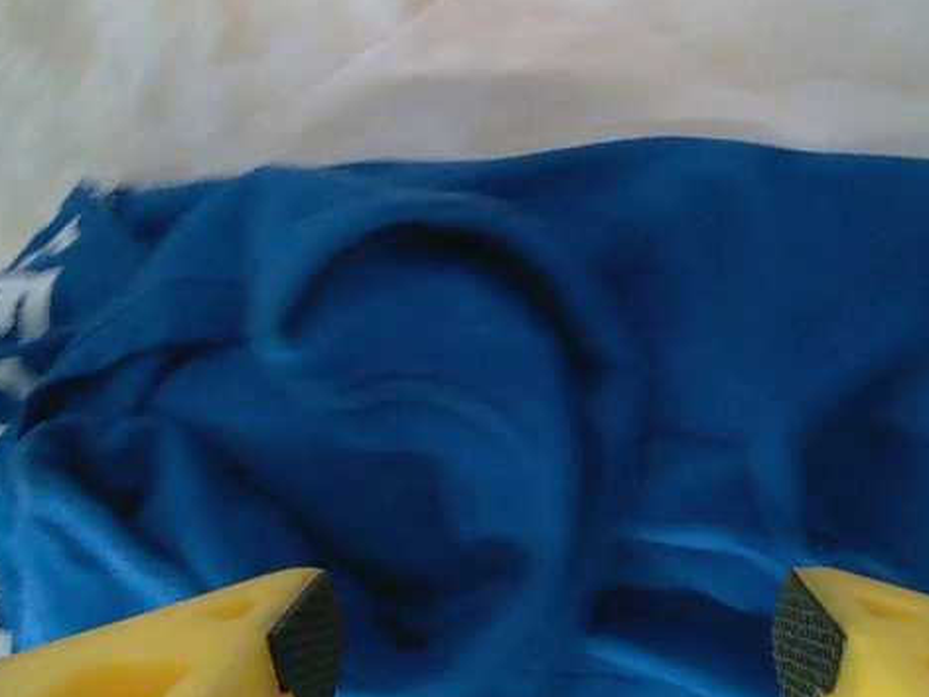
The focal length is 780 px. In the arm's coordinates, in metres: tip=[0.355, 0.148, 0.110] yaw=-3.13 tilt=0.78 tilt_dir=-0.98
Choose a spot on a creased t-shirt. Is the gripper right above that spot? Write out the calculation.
Creased t-shirt: at (515, 425)
Spot straight below the gripper: (743, 540)
Gap right in the picture ≈ -0.046 m
Gap up in the picture ≈ 0.025 m
Picture right, in the arm's axes = (cos(yaw), sin(yaw)) = (cos(-3.13), sin(-3.13)) = (-1.000, -0.012)
Picture up, in the arm's axes = (-sin(yaw), cos(yaw)) = (0.012, -1.000)
Move = gap right * picture right + gap up * picture up = -0.046 * (-1.000, -0.012) + 0.025 * (0.012, -1.000) = (0.046, -0.024) m
Target = tip + move = (0.355, 0.148) + (0.046, -0.024) = (0.401, 0.124) m
Distance to move = sqrt(0.046^2 + (-0.024)^2) = 0.052 m
Lined up (within 0.02 m)? 0.052 >= 0.02, so no
